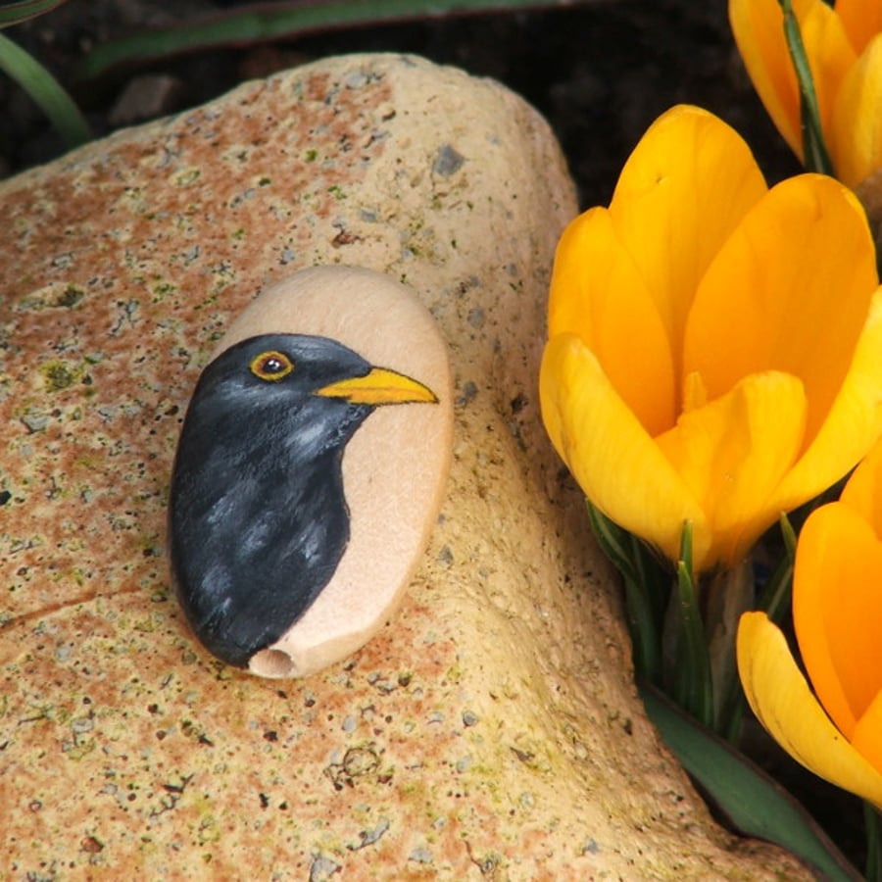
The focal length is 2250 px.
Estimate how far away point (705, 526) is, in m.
0.221
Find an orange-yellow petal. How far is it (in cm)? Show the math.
Position in the image: (682, 205)
Opposite edges: (676, 371), (702, 111)
Apparent size = √((702 - 676)² + (371 - 111)²) = 261 px
Physical size ≈ 2.7 cm
Distance = focal length × physical size / apparent size = 2250 × 2.7 / 261 = 23.3 cm
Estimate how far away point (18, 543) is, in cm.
23.3
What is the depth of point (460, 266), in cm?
25.3
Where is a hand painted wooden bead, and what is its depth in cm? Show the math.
Position in the image: (310, 469)
Opposite edges: (254, 672), (366, 269)
Apparent size = √((366 - 254)² + (672 - 269)²) = 418 px
Physical size ≈ 4.1 cm
Distance = focal length × physical size / apparent size = 2250 × 4.1 / 418 = 22.1 cm
